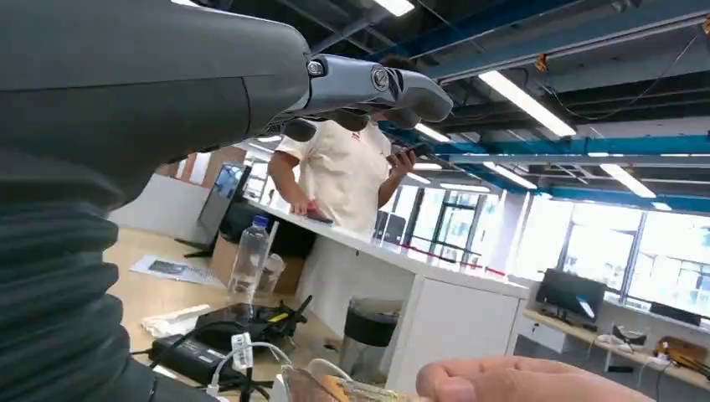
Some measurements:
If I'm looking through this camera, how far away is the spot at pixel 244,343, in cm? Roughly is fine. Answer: about 39 centimeters
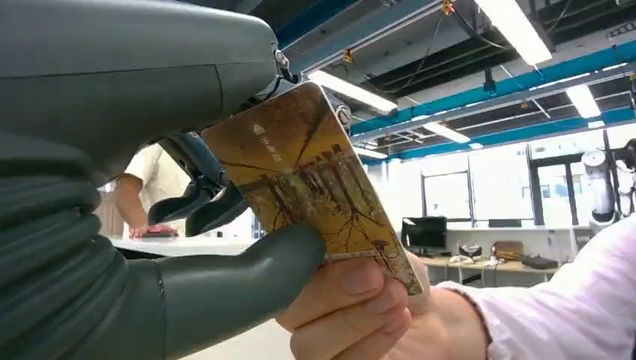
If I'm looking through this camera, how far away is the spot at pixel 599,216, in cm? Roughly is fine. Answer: about 139 centimeters
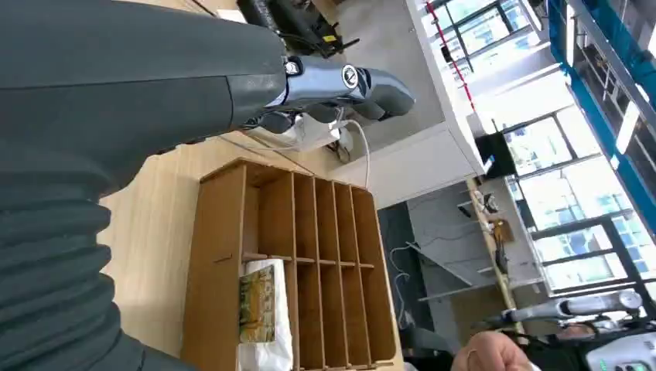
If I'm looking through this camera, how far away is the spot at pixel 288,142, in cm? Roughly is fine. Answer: about 55 centimeters
